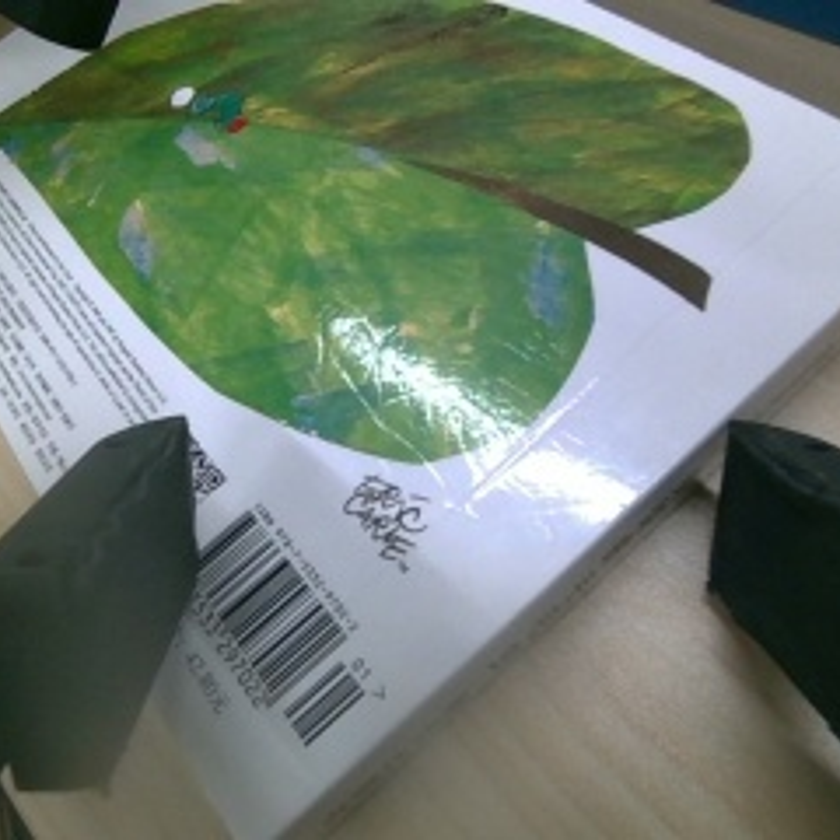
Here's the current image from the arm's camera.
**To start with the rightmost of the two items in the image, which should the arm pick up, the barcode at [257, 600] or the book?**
The book.

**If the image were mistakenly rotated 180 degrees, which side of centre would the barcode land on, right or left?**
Right.

